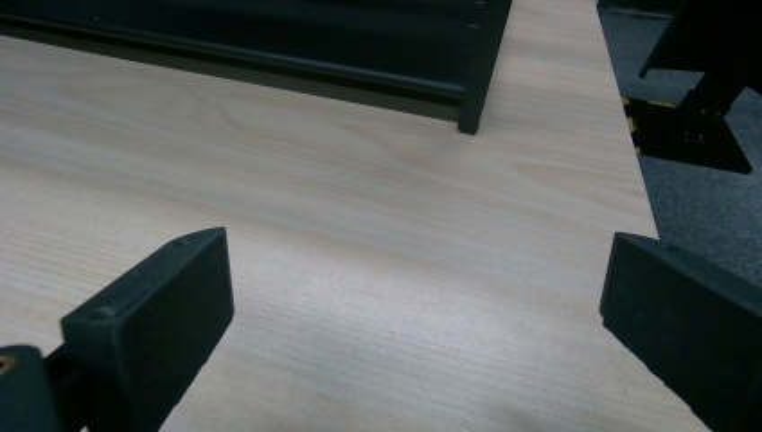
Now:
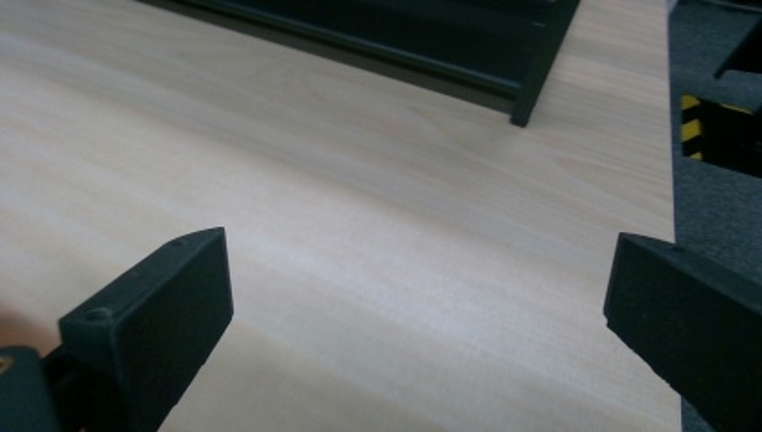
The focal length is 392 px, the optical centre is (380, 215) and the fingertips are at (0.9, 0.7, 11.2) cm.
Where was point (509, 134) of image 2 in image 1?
[459, 143]
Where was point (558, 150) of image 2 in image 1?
[517, 152]
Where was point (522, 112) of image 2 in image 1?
[470, 118]
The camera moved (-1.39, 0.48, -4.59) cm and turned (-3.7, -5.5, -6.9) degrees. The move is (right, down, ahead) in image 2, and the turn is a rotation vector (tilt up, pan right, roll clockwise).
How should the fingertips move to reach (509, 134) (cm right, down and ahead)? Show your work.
Same point in image 1: (459, 143)
Lens distortion: small
Without the rotation = (459, 143) rotated by (3.7, 5.5, 6.9) degrees = (510, 127)
Shift in y = 127 - 134 = -7 px, too small to triangulate
Estimated depth ~ 32.7 cm
Right of the camera = (x - centre x) * depth / focal length = (509 - 380) * 32.7 / 392 = 10.8 cm
Down from the camera = (y - centre y) * depth / focal length = (134 - 215) * 32.7 / 392 = -6.8 cm
From the fingertips = (right, down, depth) - fingertips = (10.8, -6.8, 32.7) - (0.9, 0.7, 11.2) = (9.9, -7.5, 21.5) cm
Would closing now pinch that exact spot? no
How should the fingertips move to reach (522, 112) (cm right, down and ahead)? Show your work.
Same point in image 1: (470, 118)
Lens distortion: small
Without the rotation = (470, 118) rotated by (3.7, 5.5, 6.9) degrees = (526, 102)
Shift in y = 102 - 112 = -10 px
Pixels from centre = 102 - 215 = -113 px
Depth = (focal length * move down - pixels from centre * move ahead) / shift = (392 * 0.48 - (-113) * (-4.59)) / (-10) = (188.16 - 518.67) / (-10) = -330.51 / (-10) = 33.1 cm
Right of the camera = (x - centre x) * depth / focal length = (522 - 380) * 33.1 / 392 = 12.0 cm
Down from the camera = (y - centre y) * depth / focal length = (112 - 215) * 33.1 / 392 = -8.7 cm
From the fingertips = (right, down, depth) - fingertips = (12.0, -8.7, 33.1) - (0.9, 0.7, 11.2) = (11.1, -9.4, 21.9) cm
Would closing now pinch that exact spot? no
